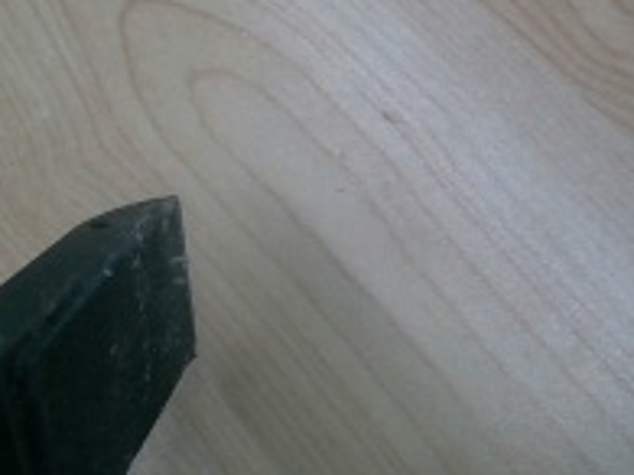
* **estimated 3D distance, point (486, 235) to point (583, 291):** 1.8 centimetres
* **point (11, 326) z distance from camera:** 6.9 centimetres
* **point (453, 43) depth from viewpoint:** 12.3 centimetres
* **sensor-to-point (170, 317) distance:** 9.3 centimetres
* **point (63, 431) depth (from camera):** 7.1 centimetres
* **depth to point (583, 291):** 10.7 centimetres
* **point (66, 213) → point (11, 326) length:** 6.1 centimetres
